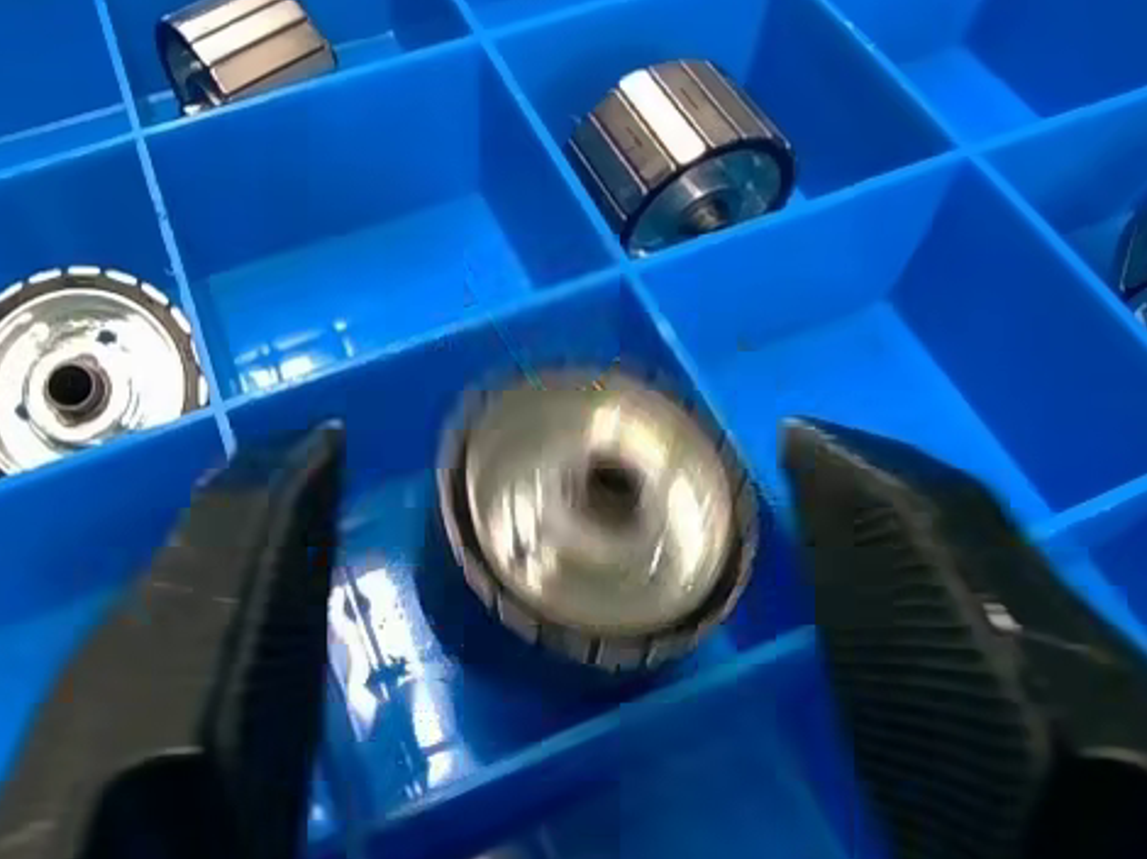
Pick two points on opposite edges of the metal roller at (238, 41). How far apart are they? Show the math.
Real size: about 2.6 cm
Edges: (165, 65), (309, 19)
Apparent size = sqrt((309 - 165)^2 + (65 - 19)^2) = 151 px
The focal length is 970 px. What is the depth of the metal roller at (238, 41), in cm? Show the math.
Depth = focal length * real size / apparent size = 970 * 2.6 / 151 = 16.7 cm
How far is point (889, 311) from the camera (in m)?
0.161
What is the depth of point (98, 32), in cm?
17.0
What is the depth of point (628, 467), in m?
0.105
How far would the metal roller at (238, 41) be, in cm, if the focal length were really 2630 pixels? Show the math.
Depth = focal length * real size / apparent size = 2630 * 2.6 / 151 = 45.3 cm
